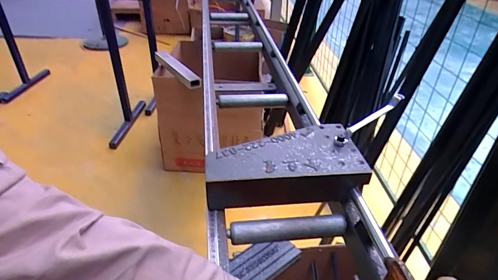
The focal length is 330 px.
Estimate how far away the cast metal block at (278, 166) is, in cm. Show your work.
Opposite edges: (205, 179), (368, 164)
Actual size ≈ 30.2 cm
Apparent size = √((368 - 205)² + (179 - 164)²) = 164 px
Depth = focal length × actual size / apparent size = 330 × 30.2 / 164 = 60.8 cm
